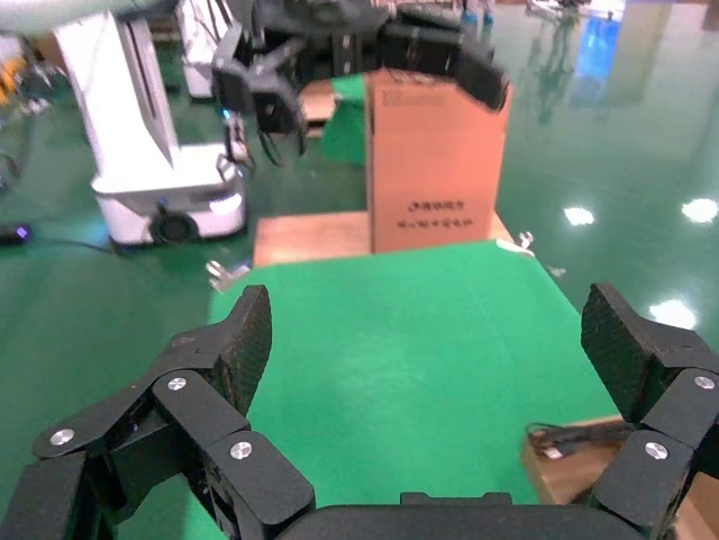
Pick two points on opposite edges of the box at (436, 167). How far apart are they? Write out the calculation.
Real span ≈ 38.8 cm
Opposite edges: (367, 160), (499, 175)
Apparent span = sqrt((499 - 367)^2 + (175 - 160)^2) = 133 px
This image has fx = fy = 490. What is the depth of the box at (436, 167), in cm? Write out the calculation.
Depth = focal length * real span / apparent span = 490 * 38.8 / 133 = 142.9 cm
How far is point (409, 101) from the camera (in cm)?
128.0
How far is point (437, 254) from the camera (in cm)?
93.6
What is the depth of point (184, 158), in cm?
206.6
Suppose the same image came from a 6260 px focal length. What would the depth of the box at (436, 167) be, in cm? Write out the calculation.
Depth = focal length * real span / apparent span = 6260 * 38.8 / 133 = 1826.2 cm
